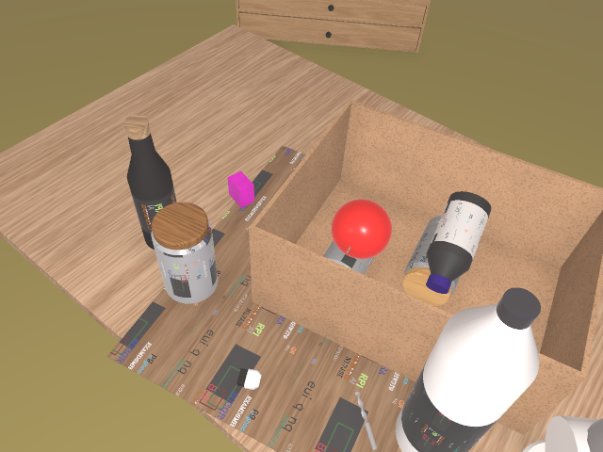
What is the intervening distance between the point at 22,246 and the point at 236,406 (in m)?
0.430

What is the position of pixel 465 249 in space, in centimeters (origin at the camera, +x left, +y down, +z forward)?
(-21.4, 3.0, 68.1)

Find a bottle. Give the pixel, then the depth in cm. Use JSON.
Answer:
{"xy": [147, 175], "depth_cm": 70.7}

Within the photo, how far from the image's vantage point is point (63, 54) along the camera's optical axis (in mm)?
2347

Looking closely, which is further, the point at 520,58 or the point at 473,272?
the point at 520,58

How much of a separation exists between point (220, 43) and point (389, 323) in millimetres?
843

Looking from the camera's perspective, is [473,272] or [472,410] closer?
[472,410]

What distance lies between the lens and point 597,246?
2.218 ft

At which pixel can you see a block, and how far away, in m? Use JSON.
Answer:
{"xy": [241, 189], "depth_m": 0.857}

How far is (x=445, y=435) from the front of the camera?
0.543 m

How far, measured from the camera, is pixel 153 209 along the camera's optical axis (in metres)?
0.749

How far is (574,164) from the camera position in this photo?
80.01 inches

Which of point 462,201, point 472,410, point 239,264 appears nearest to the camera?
point 472,410

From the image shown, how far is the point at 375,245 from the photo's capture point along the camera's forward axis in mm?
693

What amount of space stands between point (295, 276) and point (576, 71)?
2.346 m

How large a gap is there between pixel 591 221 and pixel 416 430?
0.407m

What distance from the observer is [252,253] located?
677 mm

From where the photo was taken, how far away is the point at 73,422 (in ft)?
4.318

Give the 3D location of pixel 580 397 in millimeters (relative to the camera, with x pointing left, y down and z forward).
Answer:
(-373, 230, 700)
